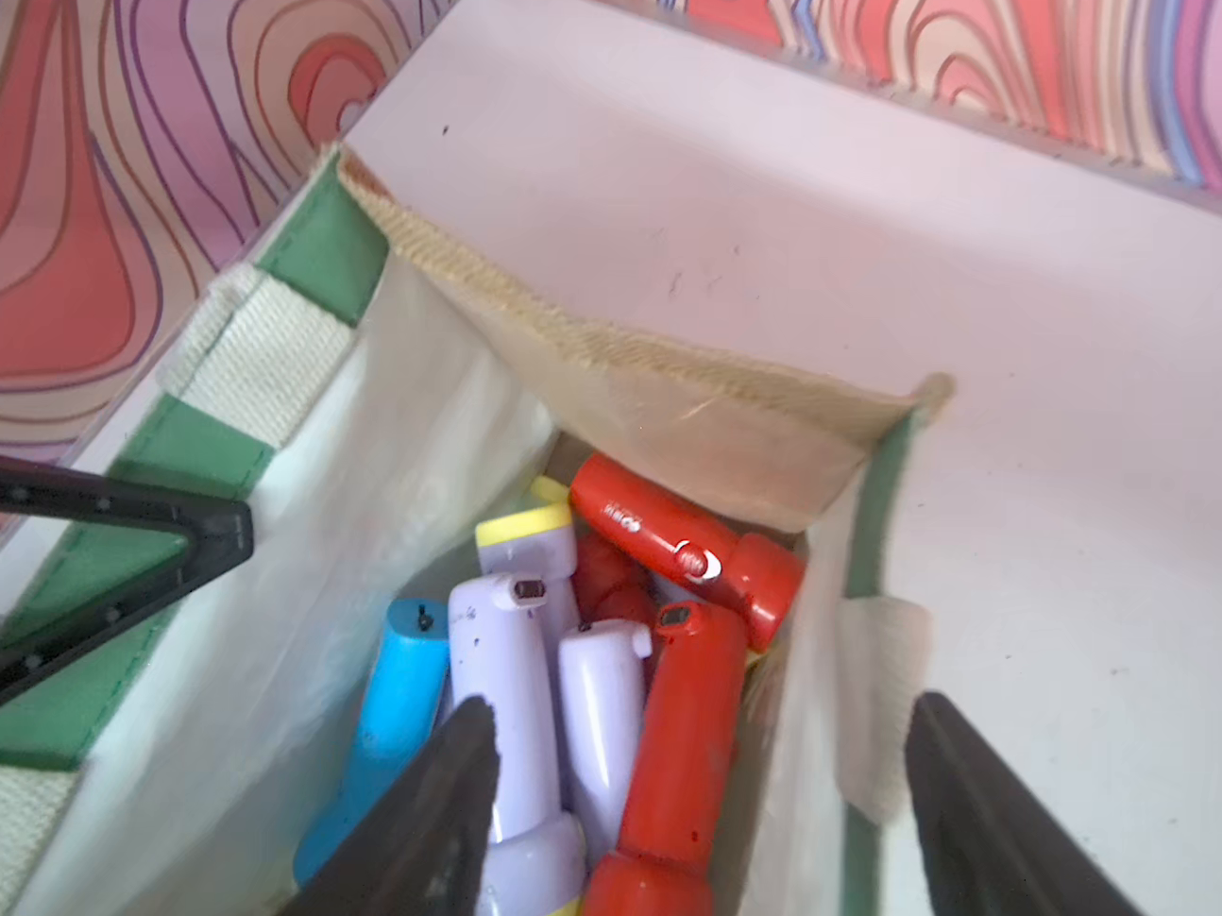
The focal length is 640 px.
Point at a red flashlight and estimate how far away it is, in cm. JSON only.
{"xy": [744, 573], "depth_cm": 28.7}
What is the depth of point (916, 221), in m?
0.457
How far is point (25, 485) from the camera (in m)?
0.152
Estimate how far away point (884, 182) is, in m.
0.472
